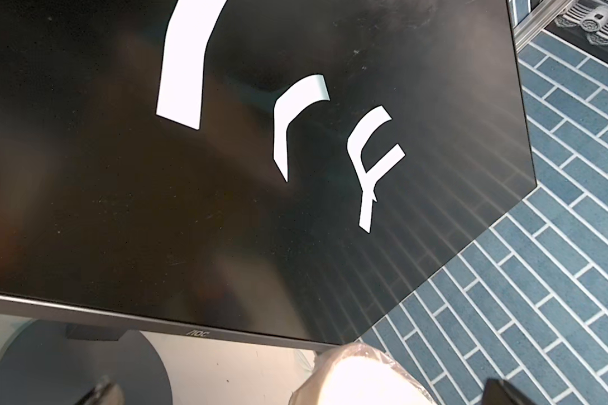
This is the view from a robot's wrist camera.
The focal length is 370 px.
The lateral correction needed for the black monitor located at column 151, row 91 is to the left.
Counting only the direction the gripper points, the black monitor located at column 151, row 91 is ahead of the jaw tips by 12.2 cm.
